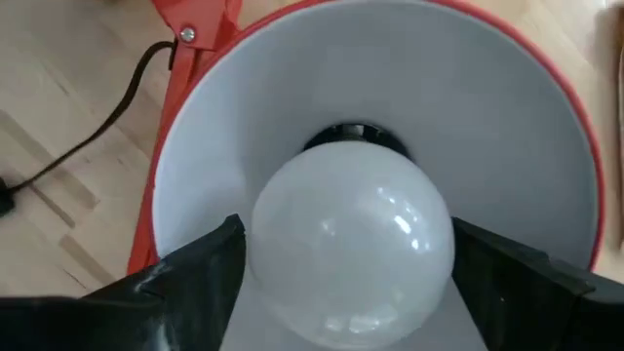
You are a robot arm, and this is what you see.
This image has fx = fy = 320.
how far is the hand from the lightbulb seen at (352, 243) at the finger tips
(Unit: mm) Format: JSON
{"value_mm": 27}
